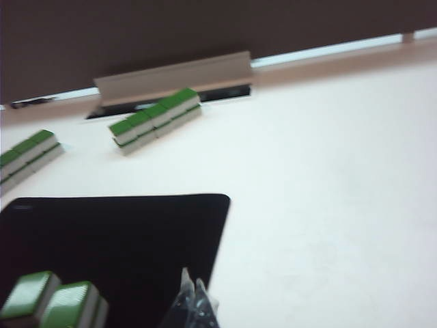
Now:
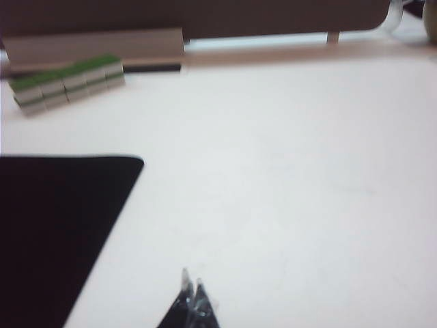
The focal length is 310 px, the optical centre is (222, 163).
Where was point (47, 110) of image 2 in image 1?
[141, 147]
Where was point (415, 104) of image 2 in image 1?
out of view
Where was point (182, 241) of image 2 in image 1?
[274, 282]
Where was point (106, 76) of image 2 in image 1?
[187, 110]
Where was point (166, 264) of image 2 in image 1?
[263, 306]
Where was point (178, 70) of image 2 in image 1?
[248, 93]
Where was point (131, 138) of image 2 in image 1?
[215, 173]
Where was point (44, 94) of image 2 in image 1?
[138, 135]
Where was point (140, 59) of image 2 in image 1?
[212, 84]
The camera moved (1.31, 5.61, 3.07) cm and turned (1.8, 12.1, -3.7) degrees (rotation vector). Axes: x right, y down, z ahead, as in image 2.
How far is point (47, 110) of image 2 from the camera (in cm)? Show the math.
Same point in image 1: (141, 147)
Lens distortion: small
Without the rotation = (141, 147) rotated by (-1.8, -12.1, 3.7) degrees = (67, 148)
Disparity in y = 148 - 110 = 38 px
Pixels from centre = 148 - 163 = -15 px
Depth = (focal length * move down - pixels from centre * move ahead) / disparity = (310 * 5.61 - (-15) * 3.07) / 38 = (1739.1 - (-46.05)) / 38 = 1785.15 / 38 = 47.0 cm
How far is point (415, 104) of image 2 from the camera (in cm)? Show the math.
Same point in image 1: out of view, so can't triangulate
Estimated depth: about 43.4 cm
